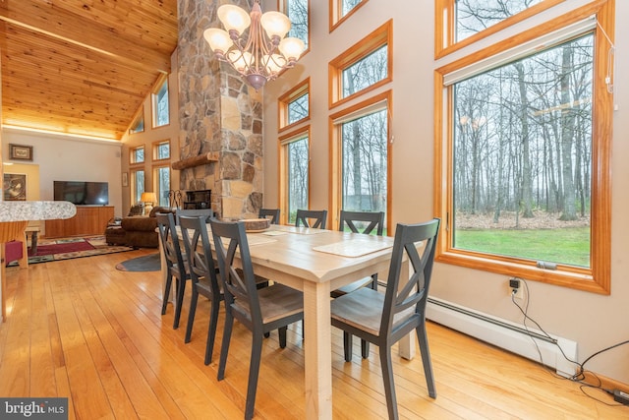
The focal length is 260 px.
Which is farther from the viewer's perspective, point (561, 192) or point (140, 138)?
point (140, 138)

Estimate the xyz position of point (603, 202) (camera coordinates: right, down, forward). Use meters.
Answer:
(1.53, -0.04, 1.39)

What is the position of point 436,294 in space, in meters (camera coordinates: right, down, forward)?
(1.00, 0.69, 2.15)

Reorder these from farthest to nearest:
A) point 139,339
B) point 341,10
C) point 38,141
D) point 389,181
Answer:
point 38,141, point 341,10, point 389,181, point 139,339

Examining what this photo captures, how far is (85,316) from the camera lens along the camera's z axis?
234 cm

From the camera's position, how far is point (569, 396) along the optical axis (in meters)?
1.35

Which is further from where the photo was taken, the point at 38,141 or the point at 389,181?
the point at 38,141

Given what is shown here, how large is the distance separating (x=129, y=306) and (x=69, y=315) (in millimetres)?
446

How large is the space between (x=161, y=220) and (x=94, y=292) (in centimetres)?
163

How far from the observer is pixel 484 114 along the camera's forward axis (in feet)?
6.41

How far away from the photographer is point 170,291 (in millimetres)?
2637

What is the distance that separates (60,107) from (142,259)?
552 cm

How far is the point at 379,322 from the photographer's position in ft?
4.06

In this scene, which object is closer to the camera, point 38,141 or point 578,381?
point 578,381

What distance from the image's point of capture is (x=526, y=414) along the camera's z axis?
1.25 m

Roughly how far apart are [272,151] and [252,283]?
3460 mm

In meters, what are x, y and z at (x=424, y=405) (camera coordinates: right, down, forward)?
(0.54, 0.97, 1.31)

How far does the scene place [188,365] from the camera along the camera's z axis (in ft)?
5.42

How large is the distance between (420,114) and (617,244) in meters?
1.48

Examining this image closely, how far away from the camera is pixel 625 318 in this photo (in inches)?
52.5

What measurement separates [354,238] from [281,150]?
9.21 feet

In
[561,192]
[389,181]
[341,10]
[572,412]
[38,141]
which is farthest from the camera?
[38,141]

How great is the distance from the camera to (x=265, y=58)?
8.00ft
